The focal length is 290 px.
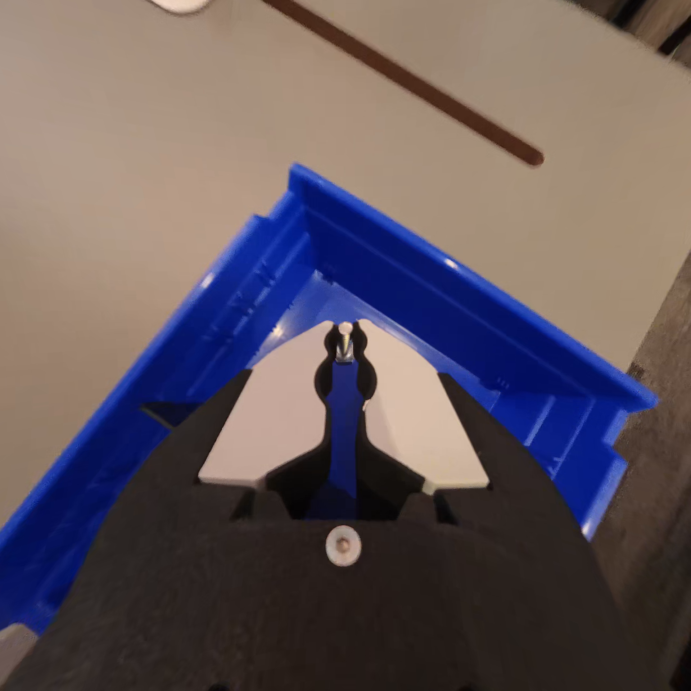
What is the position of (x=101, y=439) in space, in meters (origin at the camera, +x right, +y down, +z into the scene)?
(-0.114, 0.044, 0.136)

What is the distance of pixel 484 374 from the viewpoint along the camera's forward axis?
224 mm

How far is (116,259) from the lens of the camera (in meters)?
0.241

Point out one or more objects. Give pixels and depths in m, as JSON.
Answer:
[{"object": "blue bin", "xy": [467, 299], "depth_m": 0.157}]

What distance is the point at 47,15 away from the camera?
266 mm

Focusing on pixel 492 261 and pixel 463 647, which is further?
pixel 492 261

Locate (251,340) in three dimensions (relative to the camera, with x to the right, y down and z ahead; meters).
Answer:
(-0.068, -0.004, 0.211)

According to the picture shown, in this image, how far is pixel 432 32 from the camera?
0.279m

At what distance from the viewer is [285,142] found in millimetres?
260

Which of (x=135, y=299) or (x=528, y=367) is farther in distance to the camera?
(x=135, y=299)

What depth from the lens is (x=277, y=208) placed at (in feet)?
0.500

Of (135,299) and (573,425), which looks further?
(135,299)

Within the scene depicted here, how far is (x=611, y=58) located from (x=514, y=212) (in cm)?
19.5

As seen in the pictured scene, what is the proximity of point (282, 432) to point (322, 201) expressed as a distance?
0.129 meters

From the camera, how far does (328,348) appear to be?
109mm

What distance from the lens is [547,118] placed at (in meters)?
0.272

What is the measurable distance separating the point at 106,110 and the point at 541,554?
0.404 m

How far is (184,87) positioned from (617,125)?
0.402 metres
